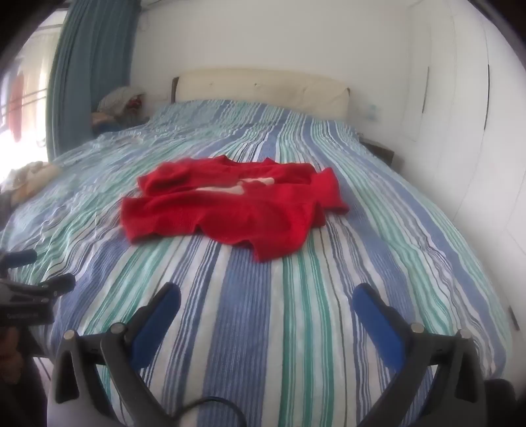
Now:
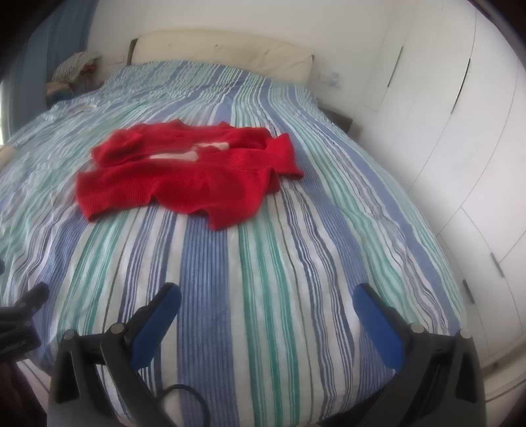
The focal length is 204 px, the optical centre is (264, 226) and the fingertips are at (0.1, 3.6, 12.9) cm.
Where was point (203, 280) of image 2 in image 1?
[243, 309]
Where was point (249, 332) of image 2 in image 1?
[286, 365]
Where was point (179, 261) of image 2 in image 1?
[220, 289]
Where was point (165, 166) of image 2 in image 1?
[210, 198]
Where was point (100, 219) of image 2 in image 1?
[143, 243]
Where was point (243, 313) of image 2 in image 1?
[281, 345]
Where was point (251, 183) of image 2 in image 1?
[296, 217]
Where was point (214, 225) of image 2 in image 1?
[259, 257]
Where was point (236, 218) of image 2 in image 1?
[281, 251]
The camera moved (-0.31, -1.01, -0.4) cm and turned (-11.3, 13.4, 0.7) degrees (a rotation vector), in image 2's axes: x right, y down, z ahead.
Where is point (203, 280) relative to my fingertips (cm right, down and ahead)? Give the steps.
Same point in image 1: (243, 309)
Lens distortion: too large to triangulate
Depth by eye ≈ 20.1 cm
Right of the camera ≈ -6.4 cm
Down from the camera ≈ 5.6 cm
Offset = (right, down, depth) - fingertips = (-6.4, 5.6, 20.1) - (0.1, 3.6, 12.9) = (-6.5, 2.0, 7.2) cm
If I closed now, would that point be between the fingertips? no
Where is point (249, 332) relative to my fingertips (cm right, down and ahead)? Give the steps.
Same point in image 1: (286, 365)
Lens distortion: too large to triangulate
Depth by eye ≈ 17.9 cm
Right of the camera ≈ -1.5 cm
Down from the camera ≈ 10.3 cm
Offset = (right, down, depth) - fingertips = (-1.5, 10.3, 17.9) - (0.1, 3.6, 12.9) = (-1.6, 6.7, 5.0) cm
If I closed now, would that point be between the fingertips? no
